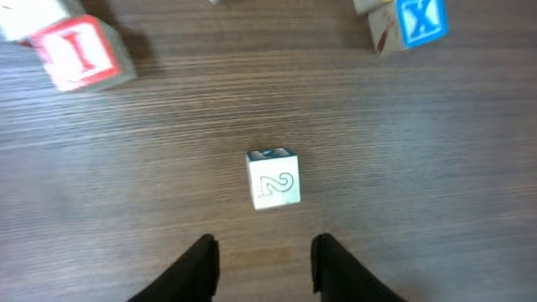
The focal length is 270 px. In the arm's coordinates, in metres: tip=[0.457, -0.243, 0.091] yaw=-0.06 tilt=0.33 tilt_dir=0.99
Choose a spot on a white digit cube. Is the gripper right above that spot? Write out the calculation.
White digit cube: at (274, 178)
Where the gripper would land: (247, 184)
Gap right in the picture ≈ 0.016 m
Gap up in the picture ≈ 0.005 m
Picture right, in the arm's axes = (cos(yaw), sin(yaw)) = (cos(-0.06), sin(-0.06)) = (0.998, -0.060)
Picture up, in the arm's axes = (-sin(yaw), cos(yaw)) = (0.060, 0.998)
Move = gap right × picture right + gap up × picture up = 0.016 × (0.998, -0.060) + 0.005 × (0.060, 0.998) = (0.016, 0.004) m
Goal = tip + move = (0.457, -0.243) + (0.016, 0.004) = (0.473, -0.239) m
Length of the move = √(0.016² + 0.004²) = 0.016 m
Lined up (within 0.02 m)? 0.016 < 0.02, so yes
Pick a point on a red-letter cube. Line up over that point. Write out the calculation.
Red-letter cube: at (80, 51)
Where the gripper would land: (247, 184)
Gap right in the picture ≈ -0.085 m
Gap up in the picture ≈ 0.075 m
Picture right, in the arm's axes = (cos(yaw), sin(yaw)) = (cos(-0.06), sin(-0.06)) = (0.998, -0.060)
Picture up, in the arm's axes = (-sin(yaw), cos(yaw)) = (0.060, 0.998)
Move = gap right × picture right + gap up × picture up = -0.085 × (0.998, -0.060) + 0.075 × (0.060, 0.998) = (-0.080, 0.080) m
Goal = tip + move = (0.457, -0.243) + (-0.080, 0.080) = (0.377, -0.163) m
Length of the move = √((-0.080)² + 0.080²) = 0.113 m
Lined up already (within 0.02 m)? 0.113 ≥ 0.02, so no
